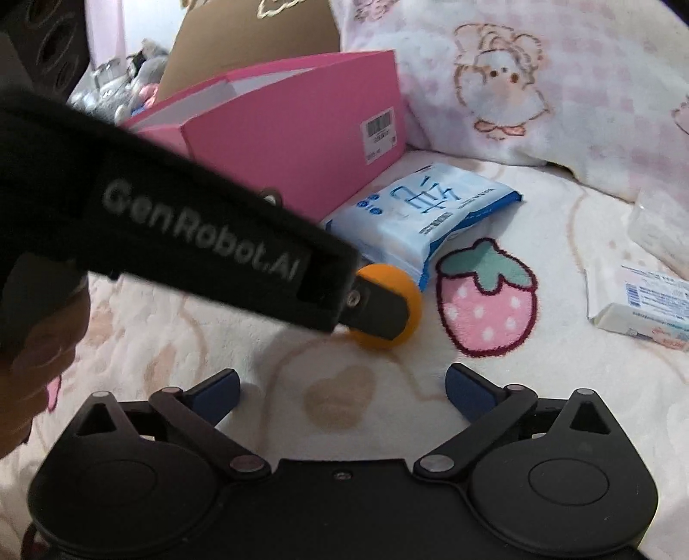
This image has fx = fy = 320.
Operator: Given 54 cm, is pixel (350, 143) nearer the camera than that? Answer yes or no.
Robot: Yes
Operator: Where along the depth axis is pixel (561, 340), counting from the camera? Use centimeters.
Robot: 13.4 cm.
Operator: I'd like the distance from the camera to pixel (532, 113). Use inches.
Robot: Somewhere near 8.1 in.
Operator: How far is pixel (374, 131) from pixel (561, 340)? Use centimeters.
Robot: It's about 21.1 cm.
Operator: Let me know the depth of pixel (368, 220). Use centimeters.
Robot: The camera is 19.1 cm from pixel (368, 220).
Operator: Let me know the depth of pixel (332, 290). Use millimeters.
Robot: It's roughly 62 mm from the lens.
